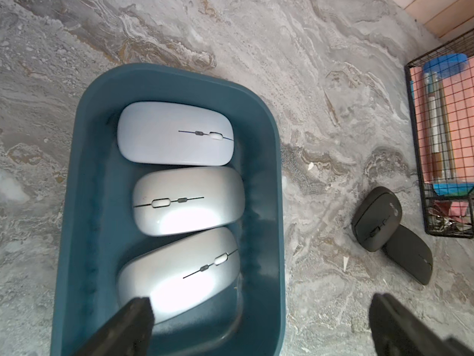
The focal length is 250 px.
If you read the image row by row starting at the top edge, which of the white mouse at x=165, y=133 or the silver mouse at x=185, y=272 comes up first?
The white mouse.

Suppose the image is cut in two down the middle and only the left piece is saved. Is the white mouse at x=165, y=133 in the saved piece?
Yes.

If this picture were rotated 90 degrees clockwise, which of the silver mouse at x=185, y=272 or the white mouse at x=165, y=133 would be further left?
The silver mouse.

